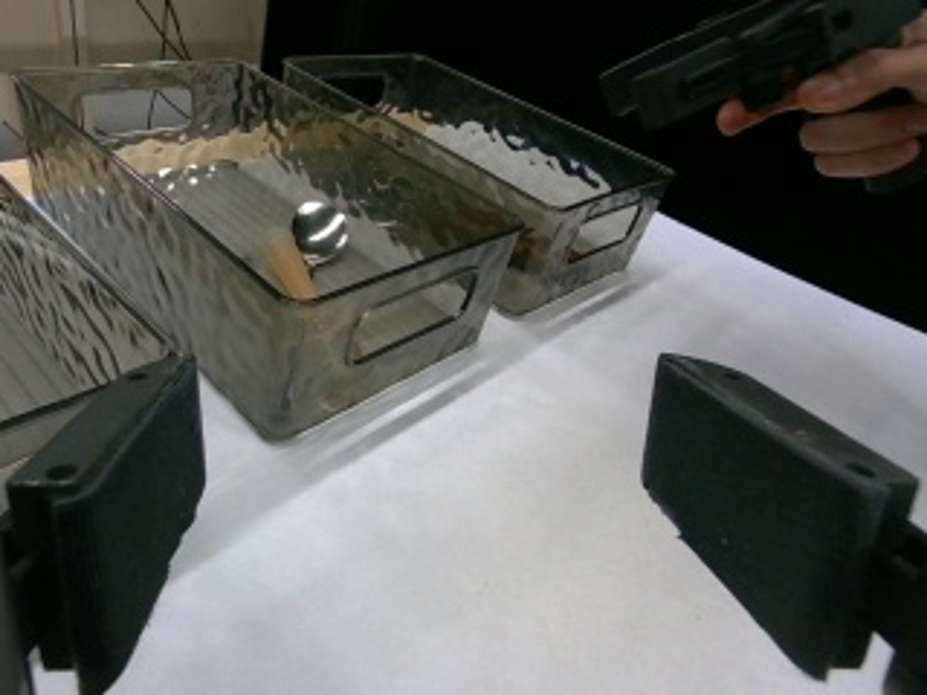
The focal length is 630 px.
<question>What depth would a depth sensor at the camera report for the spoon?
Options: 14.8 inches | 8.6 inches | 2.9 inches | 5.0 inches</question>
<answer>14.8 inches</answer>
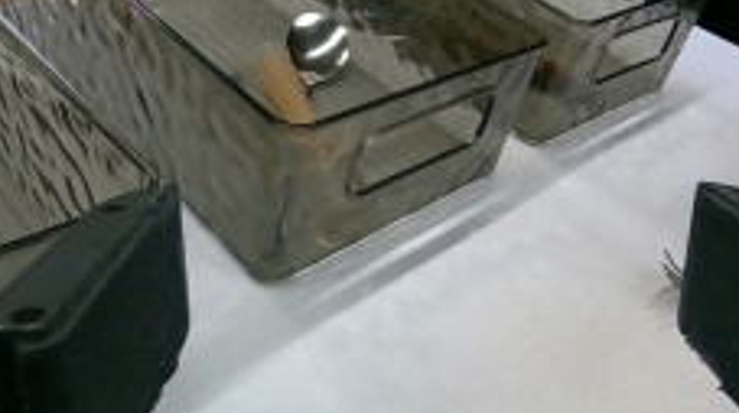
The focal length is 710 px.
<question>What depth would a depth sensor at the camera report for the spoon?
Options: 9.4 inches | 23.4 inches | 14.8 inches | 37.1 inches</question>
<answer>14.8 inches</answer>
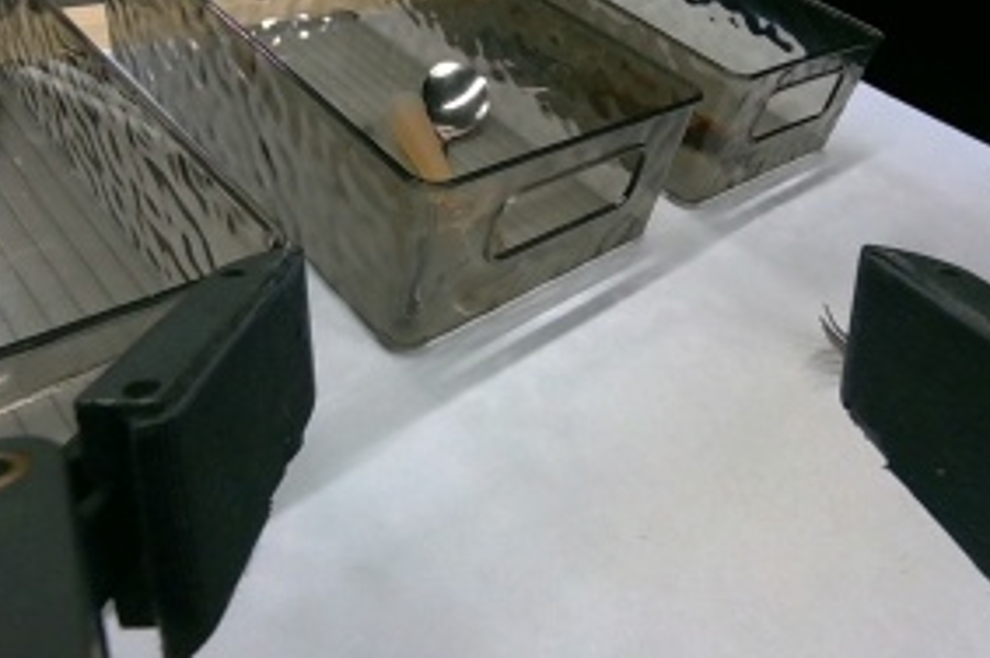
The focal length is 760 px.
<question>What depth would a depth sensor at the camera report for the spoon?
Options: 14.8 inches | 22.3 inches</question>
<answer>14.8 inches</answer>
